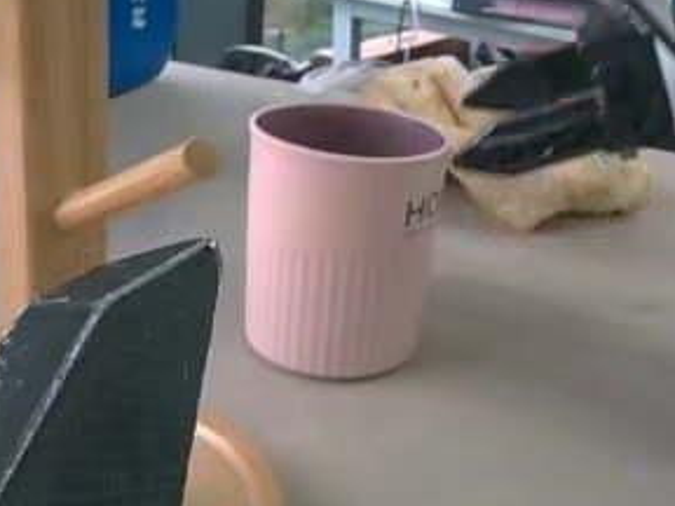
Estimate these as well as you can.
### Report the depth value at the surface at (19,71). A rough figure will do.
213 mm

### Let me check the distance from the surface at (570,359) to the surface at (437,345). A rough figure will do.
59 mm

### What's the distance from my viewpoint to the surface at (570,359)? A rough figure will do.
396 mm

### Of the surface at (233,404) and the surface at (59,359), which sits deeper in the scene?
The surface at (233,404)

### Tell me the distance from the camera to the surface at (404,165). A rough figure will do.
337 mm

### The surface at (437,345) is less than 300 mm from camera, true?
No

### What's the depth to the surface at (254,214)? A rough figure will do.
364 mm

